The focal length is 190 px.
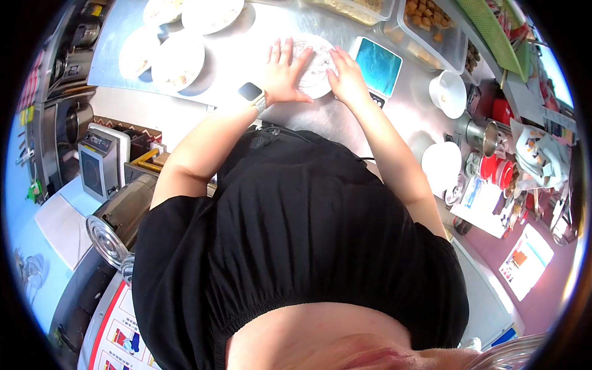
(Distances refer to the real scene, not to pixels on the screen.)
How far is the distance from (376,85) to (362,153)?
0.205 metres

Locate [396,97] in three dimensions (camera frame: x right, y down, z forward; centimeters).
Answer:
(34.9, -30.7, 53.2)

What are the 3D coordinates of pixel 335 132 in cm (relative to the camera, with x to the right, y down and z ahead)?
(11.9, -15.7, 52.6)

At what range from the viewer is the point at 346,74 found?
1.085 ft

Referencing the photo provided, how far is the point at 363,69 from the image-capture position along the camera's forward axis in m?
0.406

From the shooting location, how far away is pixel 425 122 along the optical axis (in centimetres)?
53.5

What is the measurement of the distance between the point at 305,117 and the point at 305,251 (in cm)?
42.0

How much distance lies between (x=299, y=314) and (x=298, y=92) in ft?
1.332

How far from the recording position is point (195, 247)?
0.518 ft

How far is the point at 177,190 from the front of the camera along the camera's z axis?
0.730 feet

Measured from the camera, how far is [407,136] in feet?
1.861

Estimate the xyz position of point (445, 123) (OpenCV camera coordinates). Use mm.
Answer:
(584, -244, 528)

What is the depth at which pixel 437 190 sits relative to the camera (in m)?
0.652

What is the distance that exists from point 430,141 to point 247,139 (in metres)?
0.621

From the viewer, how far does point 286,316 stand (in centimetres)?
13.6

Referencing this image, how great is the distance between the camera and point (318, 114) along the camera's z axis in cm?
50.5
